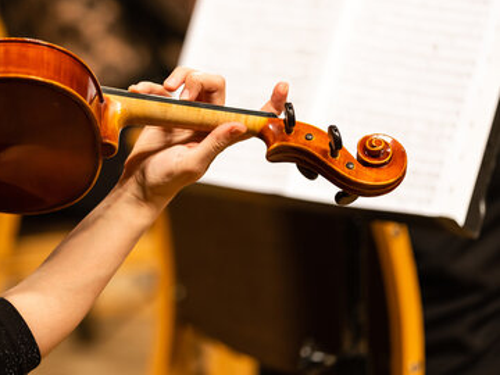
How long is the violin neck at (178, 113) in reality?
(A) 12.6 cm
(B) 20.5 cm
A
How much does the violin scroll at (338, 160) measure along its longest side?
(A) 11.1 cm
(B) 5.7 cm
A
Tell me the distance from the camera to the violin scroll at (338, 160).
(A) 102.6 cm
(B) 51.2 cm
A
